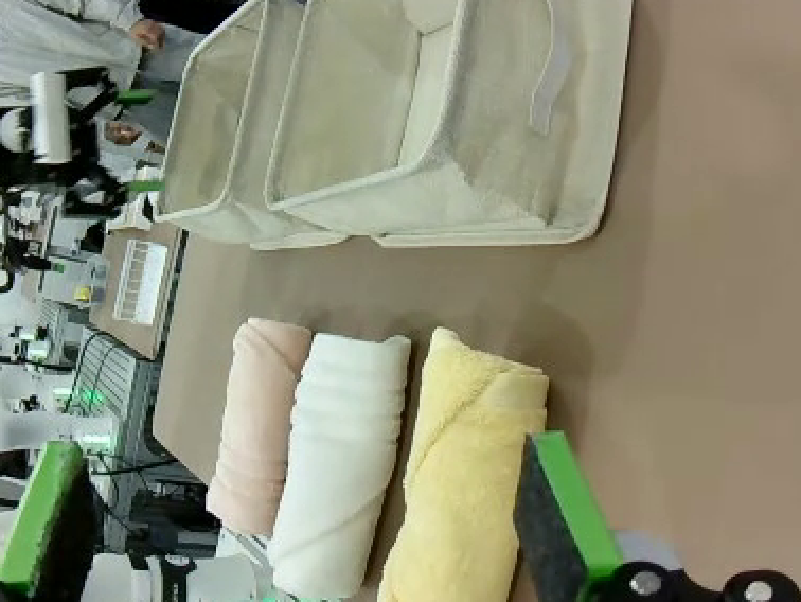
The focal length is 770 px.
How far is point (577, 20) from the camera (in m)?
0.463
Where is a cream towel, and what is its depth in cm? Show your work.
Location: (352, 384)
Edge pixels: (289, 455), (389, 473)
Size in pixels = sqrt((389 - 289)**2 + (473 - 455)**2) = 102 px
Physical size ~ 7.8 cm
Distance from the camera = focal length * physical size / size in pixels = 770 * 7.8 / 102 = 58.9 cm
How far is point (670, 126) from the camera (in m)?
0.419
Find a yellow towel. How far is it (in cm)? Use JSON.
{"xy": [452, 560], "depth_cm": 42.2}
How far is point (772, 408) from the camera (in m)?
0.322
